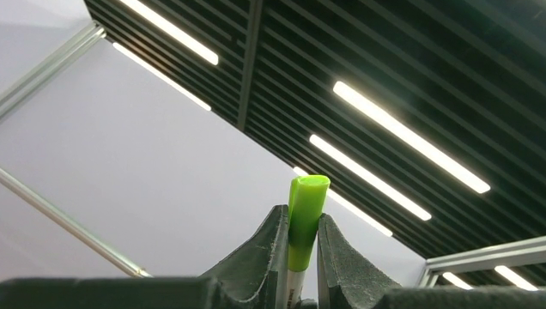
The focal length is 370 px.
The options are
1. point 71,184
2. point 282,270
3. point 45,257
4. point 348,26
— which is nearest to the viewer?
point 282,270

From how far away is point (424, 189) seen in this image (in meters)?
2.578

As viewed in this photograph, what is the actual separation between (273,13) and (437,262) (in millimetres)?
1656

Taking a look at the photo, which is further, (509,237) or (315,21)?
(509,237)

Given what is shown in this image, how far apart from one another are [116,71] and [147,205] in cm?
34.2

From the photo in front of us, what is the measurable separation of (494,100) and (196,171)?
60.23 inches

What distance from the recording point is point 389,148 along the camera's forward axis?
8.020 ft

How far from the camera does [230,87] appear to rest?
3.077m

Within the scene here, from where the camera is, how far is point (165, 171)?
0.855 meters

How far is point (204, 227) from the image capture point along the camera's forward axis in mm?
821

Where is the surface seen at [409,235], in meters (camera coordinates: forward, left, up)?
(3.268, -1.247, -0.743)

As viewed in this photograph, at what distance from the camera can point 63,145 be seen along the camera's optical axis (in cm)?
84.5

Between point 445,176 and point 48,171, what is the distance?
2192 millimetres

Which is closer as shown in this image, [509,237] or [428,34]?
[428,34]

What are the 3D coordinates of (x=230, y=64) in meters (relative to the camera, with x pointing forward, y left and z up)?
(2.787, 0.304, 0.653)

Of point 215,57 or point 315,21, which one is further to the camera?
point 215,57

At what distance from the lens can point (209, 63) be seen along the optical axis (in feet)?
9.621

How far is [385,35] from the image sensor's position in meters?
1.771

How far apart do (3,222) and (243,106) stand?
242.3 cm

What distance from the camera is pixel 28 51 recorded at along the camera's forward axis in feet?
2.725

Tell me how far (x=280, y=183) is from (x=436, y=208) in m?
2.181

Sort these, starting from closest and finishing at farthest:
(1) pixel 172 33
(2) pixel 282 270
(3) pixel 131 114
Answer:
(2) pixel 282 270 → (3) pixel 131 114 → (1) pixel 172 33

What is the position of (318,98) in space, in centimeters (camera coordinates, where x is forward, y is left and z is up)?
(247.0, -30.8, 37.1)
